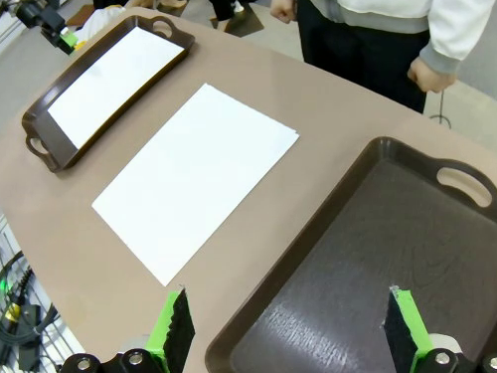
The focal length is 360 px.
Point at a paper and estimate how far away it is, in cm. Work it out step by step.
Pixel: (213, 151)
Edges: (127, 246), (251, 108)
Apparent size = √((251 − 127)² + (246 − 108)²) = 186 px
Physical size ≈ 29.6 cm
Distance from the camera = focal length × physical size / apparent size = 360 × 29.6 / 186 = 57.3 cm
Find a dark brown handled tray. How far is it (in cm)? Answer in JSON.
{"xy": [303, 350], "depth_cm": 39.5}
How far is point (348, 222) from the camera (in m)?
0.461
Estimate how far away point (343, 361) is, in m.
0.382
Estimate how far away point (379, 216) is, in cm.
45.9
